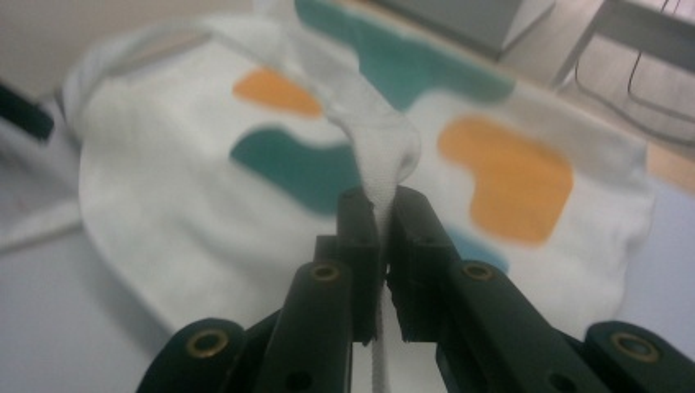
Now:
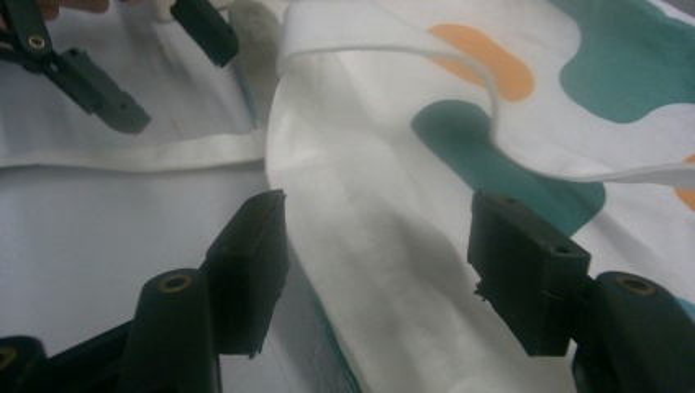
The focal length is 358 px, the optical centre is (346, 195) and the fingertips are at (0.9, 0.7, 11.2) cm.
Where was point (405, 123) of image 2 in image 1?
[224, 154]
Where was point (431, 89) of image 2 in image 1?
[248, 121]
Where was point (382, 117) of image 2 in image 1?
[201, 152]
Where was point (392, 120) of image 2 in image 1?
[211, 153]
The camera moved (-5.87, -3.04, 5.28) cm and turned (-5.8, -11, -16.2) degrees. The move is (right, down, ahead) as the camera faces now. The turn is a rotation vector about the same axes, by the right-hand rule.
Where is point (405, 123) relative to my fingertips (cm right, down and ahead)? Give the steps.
Match in image 1: (224, 154)
Lens distortion: small
Without the rotation = (224, 154) rotated by (5.8, 11, 16.2) degrees = (315, 97)
Shift in x = 315 - 405 = -90 px
Pixels from centre = 315 - 346 = -31 px
Depth = (focal length · move right - pixels from centre · move ahead) / shift = (358 · (-5.87) - (-31) · 5.28) / (-90) = (-2101.46 - (-163.68)) / (-90) = -1937.78 / (-90) = 21.5 cm
Right of the camera = (x - centre x) · depth / focal length = (405 - 346) · 21.5 / 358 = 3.5 cm
Down from the camera = (y - centre y) · depth / focal length = (123 - 195) · 21.5 / 358 = -4.3 cm
From the fingertips = (right, down, depth) - fingertips = (3.5, -4.3, 21.5) - (0.9, 0.7, 11.2) = (2.6, -5.0, 10.3) cm
Is that point where the fingertips would close? no
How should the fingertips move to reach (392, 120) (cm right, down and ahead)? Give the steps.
Match in image 1: (211, 153)
Lens distortion: small
Without the rotation = (211, 153) rotated by (5.8, 11, 16.2) degrees = (304, 93)
Shift in x = 304 - 392 = -88 px
Pixels from centre = 304 - 346 = -42 px
Depth = (focal length · move right - pixels from centre · move ahead) / shift = (358 · (-5.87) - (-42) · 5.28) / (-88) = (-2101.46 - (-221.76)) / (-88) = -1879.7 / (-88) = 21.4 cm
Right of the camera = (x - centre x) · depth / focal length = (392 - 346) · 21.4 / 358 = 2.7 cm
Down from the camera = (y - centre y) · depth / focal length = (120 - 195) · 21.4 / 358 = -4.5 cm
From the fingertips = (right, down, depth) - fingertips = (2.7, -4.5, 21.4) - (0.9, 0.7, 11.2) = (1.8, -5.2, 10.2) cm
Is that point where the fingertips would close? no
